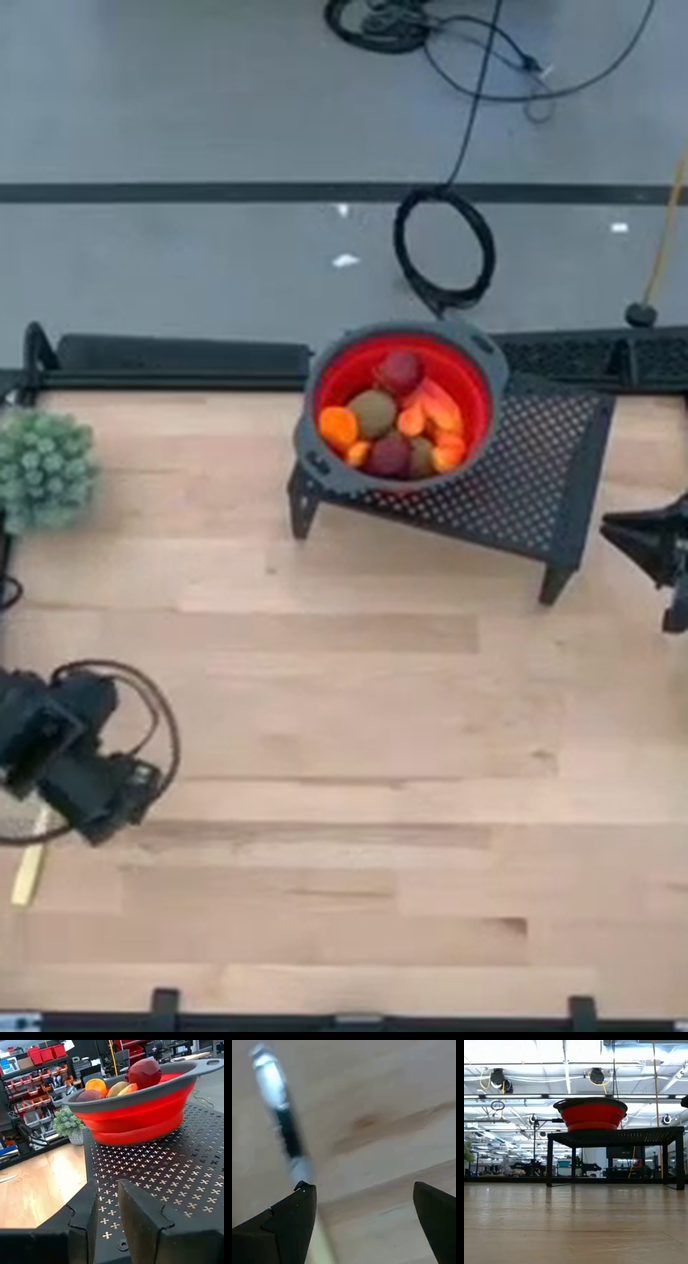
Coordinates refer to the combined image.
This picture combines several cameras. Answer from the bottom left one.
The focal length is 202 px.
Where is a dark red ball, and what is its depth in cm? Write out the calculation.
Position in the image: (144, 1070)
Edges: (127, 1079), (160, 1068)
Size in pixels = sqrt((160 - 127)^2 + (1079 - 1068)^2) = 35 px
Actual size: about 4.9 cm
Depth = focal length * actual size / size in pixels = 202 * 4.9 / 35 = 28.3 cm
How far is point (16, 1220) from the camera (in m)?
0.44
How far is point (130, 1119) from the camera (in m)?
0.24
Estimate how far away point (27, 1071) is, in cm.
214.9
